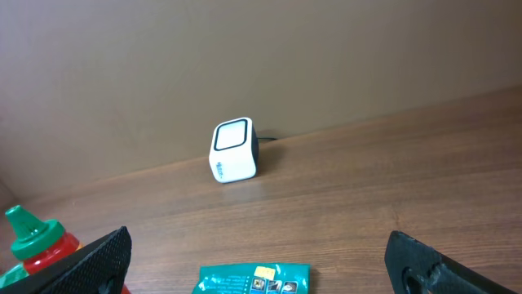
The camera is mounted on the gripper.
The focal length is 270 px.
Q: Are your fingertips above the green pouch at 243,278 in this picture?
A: Yes
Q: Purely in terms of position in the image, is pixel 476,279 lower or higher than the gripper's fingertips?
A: Lower
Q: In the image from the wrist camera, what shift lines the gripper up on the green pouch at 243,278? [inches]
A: Left: 0.7 inches, down: 7.0 inches
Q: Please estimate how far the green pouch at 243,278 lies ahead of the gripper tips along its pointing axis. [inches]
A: 5.1 inches
